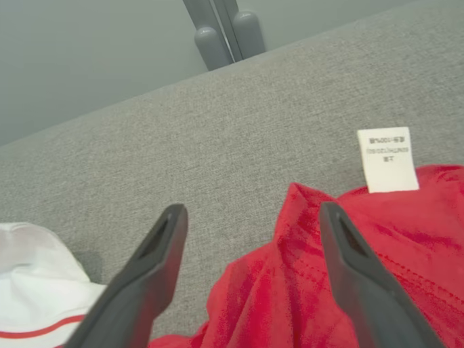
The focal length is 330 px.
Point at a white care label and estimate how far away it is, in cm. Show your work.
Position in the image: (385, 142)
Edges: (383, 128), (393, 190)
Size in pixels = sqrt((393 - 383)^2 + (190 - 128)^2) = 63 px
True size: about 3.1 cm
Depth = focal length * true size / size in pixels = 330 * 3.1 / 63 = 16.2 cm
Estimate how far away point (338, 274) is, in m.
0.085
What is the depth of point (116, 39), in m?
0.521
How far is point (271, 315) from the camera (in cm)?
12.8
